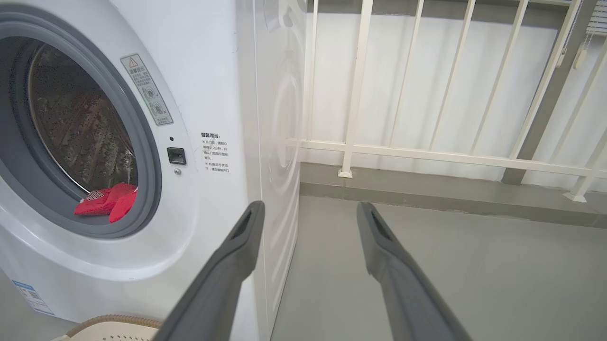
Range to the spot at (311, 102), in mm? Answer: 1234
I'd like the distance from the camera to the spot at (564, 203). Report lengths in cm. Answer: 107.3
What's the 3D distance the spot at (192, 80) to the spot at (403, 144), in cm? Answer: 122.3
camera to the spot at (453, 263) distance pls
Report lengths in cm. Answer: 81.2
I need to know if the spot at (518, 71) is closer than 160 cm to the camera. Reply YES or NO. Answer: YES
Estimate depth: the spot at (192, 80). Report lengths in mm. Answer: 243
